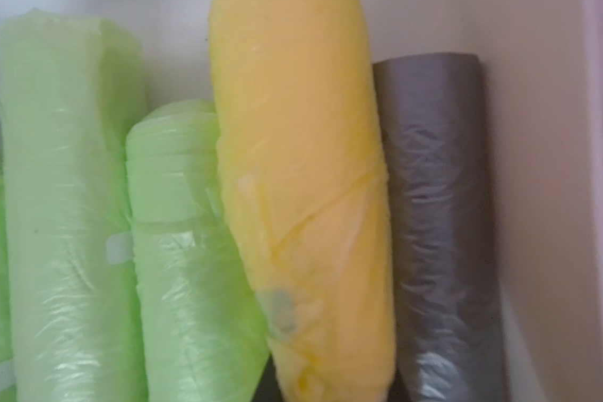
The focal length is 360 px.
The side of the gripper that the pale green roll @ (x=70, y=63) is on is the left.
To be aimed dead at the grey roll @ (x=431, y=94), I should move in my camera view up.
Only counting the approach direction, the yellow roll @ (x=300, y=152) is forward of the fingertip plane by 6 mm.
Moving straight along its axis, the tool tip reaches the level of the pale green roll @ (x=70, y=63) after 51 mm.
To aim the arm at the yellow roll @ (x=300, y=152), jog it 4 mm left and 55 mm up.
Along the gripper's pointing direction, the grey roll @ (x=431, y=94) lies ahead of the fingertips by 46 mm.
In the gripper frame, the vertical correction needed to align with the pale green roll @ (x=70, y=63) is 62 mm up.
